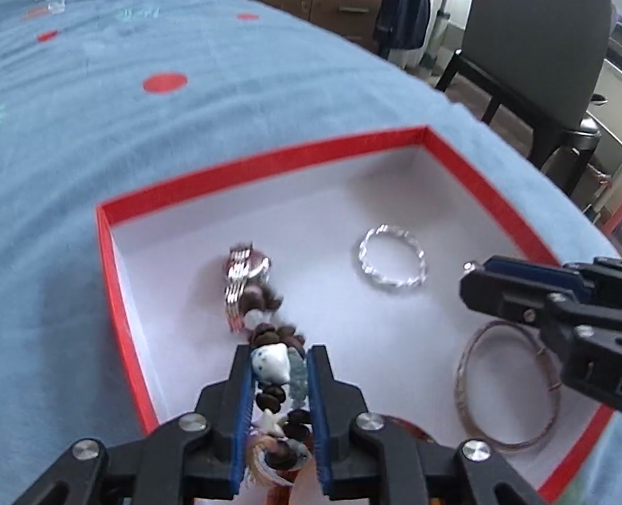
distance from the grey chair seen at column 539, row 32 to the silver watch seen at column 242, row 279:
90.8 cm
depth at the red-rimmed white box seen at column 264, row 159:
17.4 cm
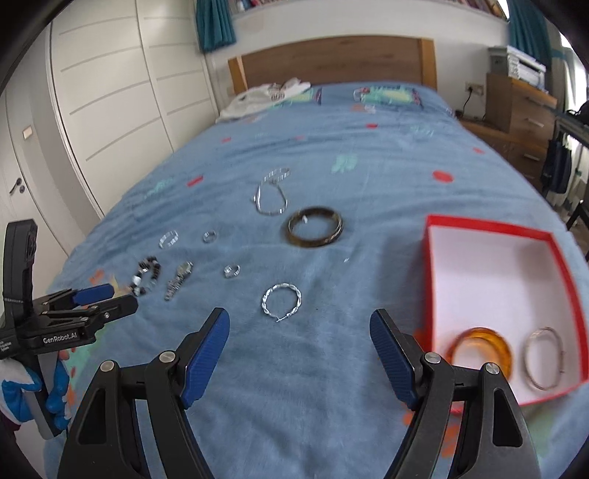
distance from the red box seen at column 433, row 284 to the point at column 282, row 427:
17.3 cm
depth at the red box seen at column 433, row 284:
17.3 cm
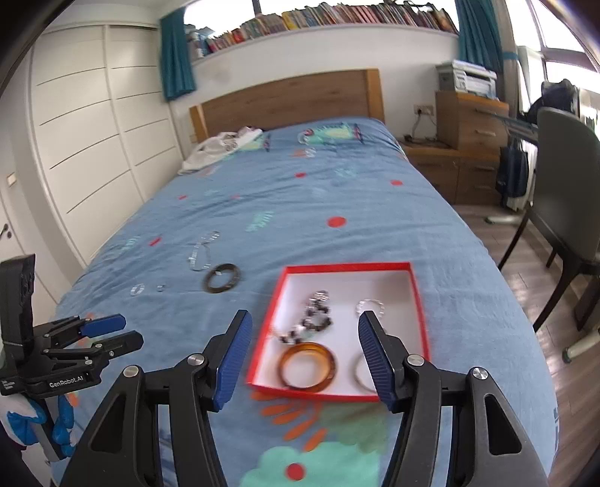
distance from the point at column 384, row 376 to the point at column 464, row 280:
34.9 cm
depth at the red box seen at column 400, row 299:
32.5 cm
